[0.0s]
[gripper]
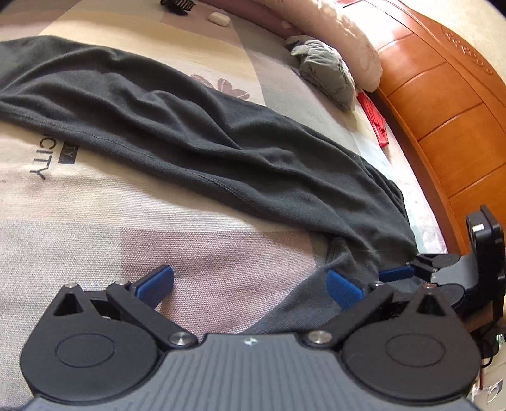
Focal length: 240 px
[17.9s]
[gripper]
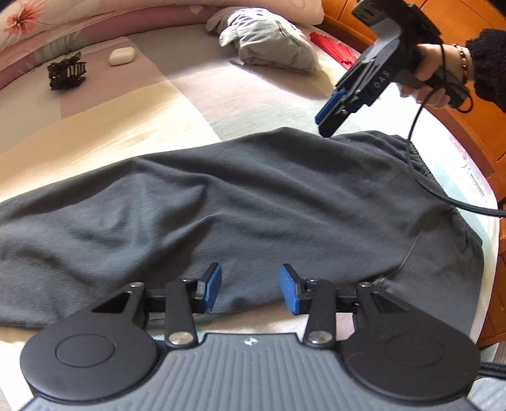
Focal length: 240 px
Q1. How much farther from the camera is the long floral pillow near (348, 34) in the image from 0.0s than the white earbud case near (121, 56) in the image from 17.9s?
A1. 27.6 centimetres

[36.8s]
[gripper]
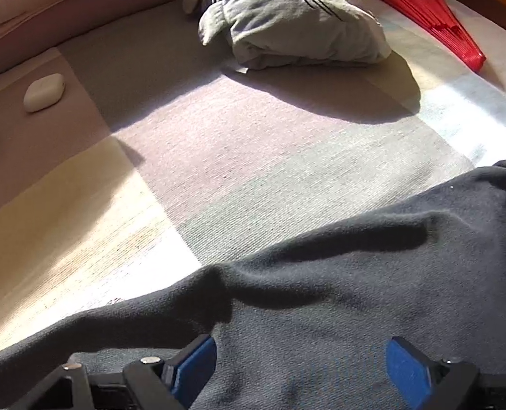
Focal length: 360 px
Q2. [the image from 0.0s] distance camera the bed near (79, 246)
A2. 11.6 centimetres

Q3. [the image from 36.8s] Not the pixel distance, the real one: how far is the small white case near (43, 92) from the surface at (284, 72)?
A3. 26.0 centimetres

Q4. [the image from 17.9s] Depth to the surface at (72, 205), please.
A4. 18.1 centimetres

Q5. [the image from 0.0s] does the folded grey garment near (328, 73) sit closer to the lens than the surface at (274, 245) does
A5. No

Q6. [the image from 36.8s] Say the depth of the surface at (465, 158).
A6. 28.5 centimetres

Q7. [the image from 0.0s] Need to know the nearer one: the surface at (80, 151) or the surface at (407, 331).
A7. The surface at (407, 331)

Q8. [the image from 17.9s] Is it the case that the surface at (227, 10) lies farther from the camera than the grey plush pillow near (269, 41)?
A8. Yes

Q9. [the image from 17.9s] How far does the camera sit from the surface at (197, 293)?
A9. 10.4 centimetres

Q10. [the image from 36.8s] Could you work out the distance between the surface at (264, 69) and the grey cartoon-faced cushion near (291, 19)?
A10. 6.6 centimetres

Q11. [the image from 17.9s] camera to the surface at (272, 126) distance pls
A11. 29.1 centimetres

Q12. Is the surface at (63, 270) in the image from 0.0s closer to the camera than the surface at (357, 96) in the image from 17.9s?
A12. Yes

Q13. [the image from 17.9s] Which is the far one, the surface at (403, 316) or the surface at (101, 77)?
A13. The surface at (101, 77)

